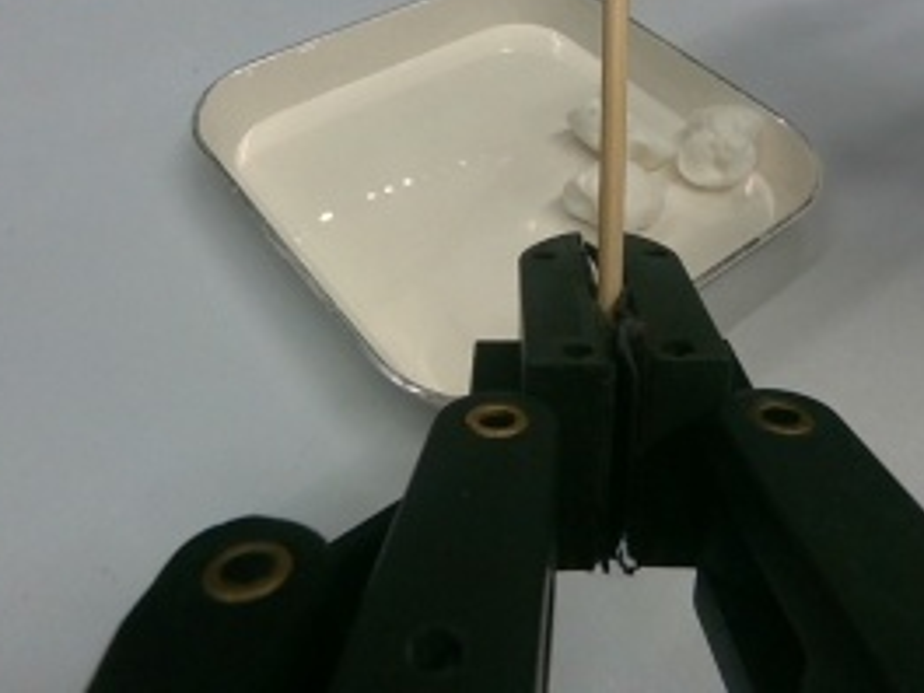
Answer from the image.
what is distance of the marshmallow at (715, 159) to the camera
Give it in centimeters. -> 23.5 cm
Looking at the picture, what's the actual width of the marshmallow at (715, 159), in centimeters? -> 2.3 cm
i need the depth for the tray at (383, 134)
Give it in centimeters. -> 25.2 cm
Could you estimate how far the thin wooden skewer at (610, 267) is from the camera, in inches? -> 3.7 in
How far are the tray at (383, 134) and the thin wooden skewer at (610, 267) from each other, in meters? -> 0.174 m
